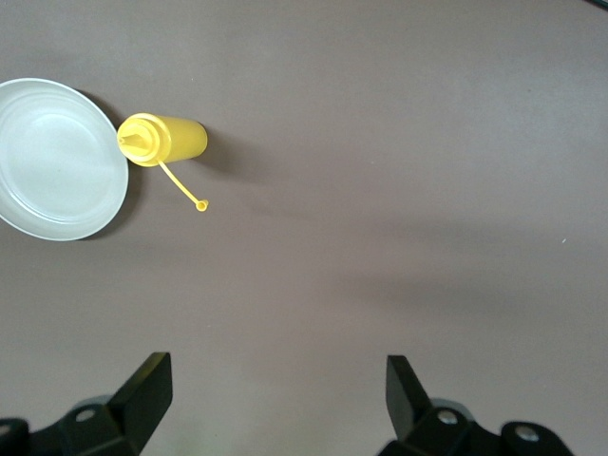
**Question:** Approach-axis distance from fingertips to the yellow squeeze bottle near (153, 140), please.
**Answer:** 6.8in

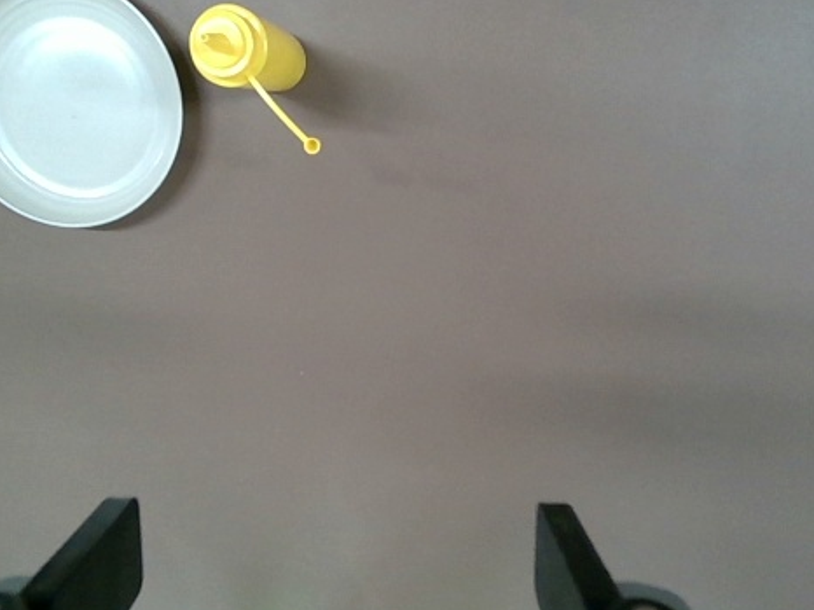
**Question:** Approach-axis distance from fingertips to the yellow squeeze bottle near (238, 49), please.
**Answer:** 9.9in

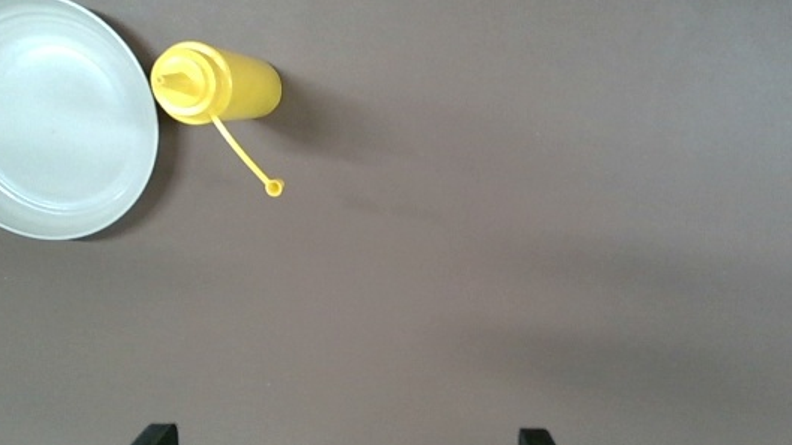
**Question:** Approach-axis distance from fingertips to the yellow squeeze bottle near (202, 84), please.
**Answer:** 7.2in

